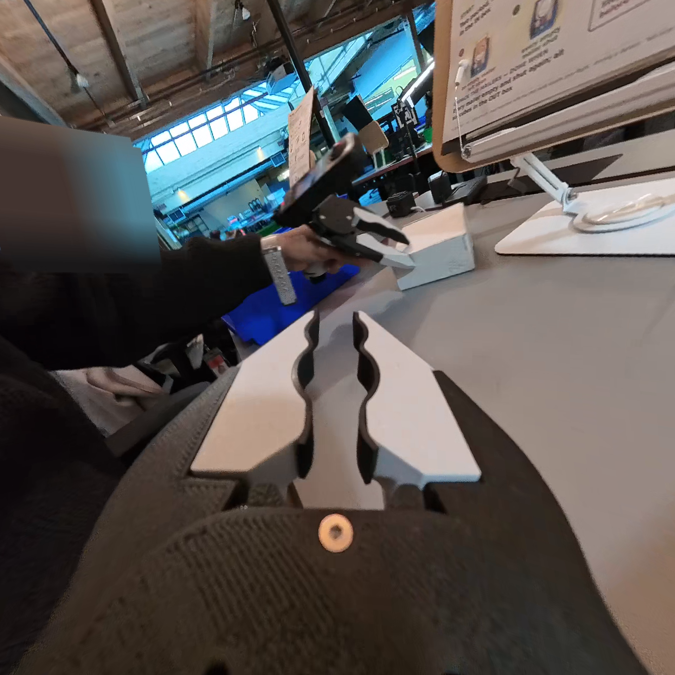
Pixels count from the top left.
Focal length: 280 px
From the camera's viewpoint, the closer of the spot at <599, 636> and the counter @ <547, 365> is the spot at <599, 636>.
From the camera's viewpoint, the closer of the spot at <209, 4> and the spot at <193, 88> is the spot at <209, 4>.
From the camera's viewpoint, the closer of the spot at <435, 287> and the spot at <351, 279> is the spot at <435, 287>.
